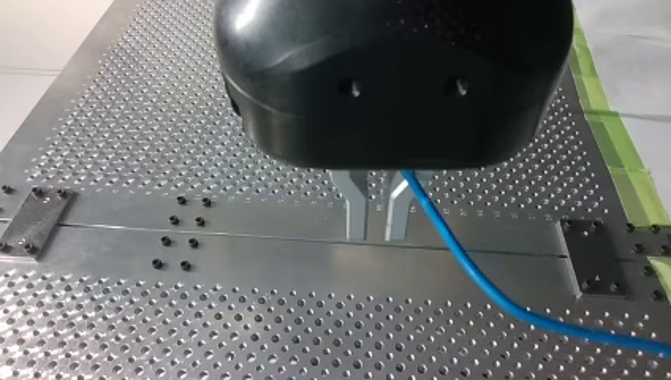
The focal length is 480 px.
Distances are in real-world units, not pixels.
Q1. How far from pixel (385, 262) is pixel (537, 136)? No need to be exact.
A1. roughly 30 cm

Q2. How far from pixel (367, 323) is pixel (434, 265)? No need to be exact.
A2. roughly 10 cm

Q3. How far from pixel (584, 102) is pixel (489, 357)? No need to be exact.
A3. roughly 45 cm

Q4. What's the camera's distance to pixel (584, 102)? No need to be exact.
A4. roughly 72 cm

Q5. What's the distance to pixel (537, 136) from the camera position? No need to be exact.
A5. roughly 66 cm

Q6. Hey, which is nearer the camera, pixel (489, 357) or pixel (431, 255)?
A6. pixel (489, 357)

Q7. how far away is pixel (385, 262) from the camera in this shot
No need to be exact.
A7. roughly 52 cm

